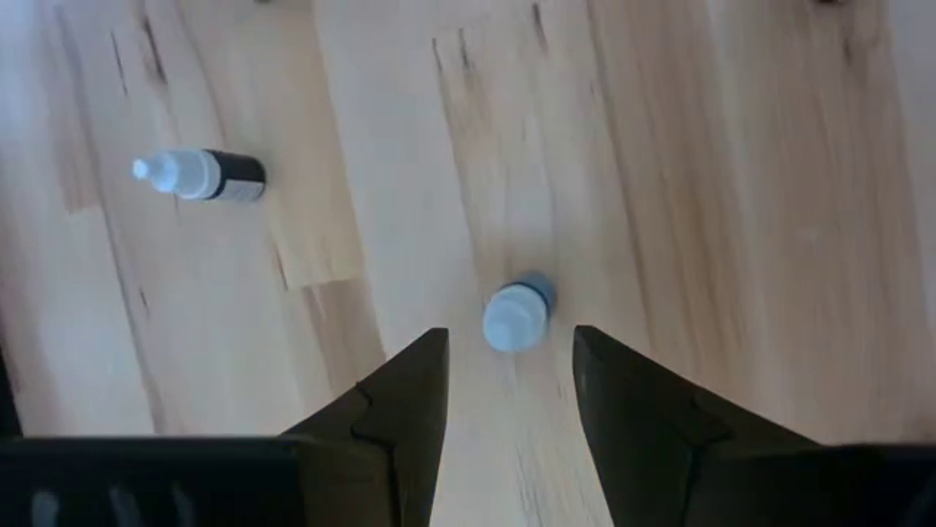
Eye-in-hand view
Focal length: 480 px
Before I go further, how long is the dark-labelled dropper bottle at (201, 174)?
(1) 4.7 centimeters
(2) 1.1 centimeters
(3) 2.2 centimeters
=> 1
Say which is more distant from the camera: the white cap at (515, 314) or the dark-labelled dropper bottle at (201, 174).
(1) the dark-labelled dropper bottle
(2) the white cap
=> 1
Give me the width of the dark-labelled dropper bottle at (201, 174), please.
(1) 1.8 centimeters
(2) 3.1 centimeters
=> 1
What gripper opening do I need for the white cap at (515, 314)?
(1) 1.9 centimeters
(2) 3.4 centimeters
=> 1
